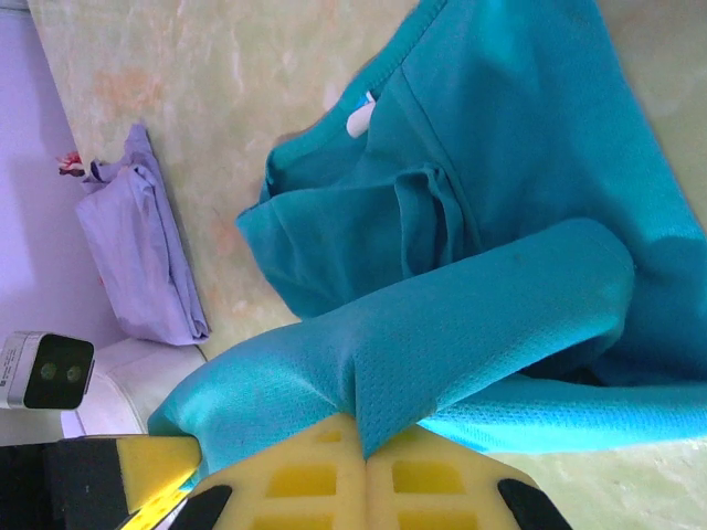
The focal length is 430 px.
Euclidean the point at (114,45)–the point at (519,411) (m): 0.496
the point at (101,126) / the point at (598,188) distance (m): 0.532
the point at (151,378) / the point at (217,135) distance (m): 0.260
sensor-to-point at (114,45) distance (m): 0.424
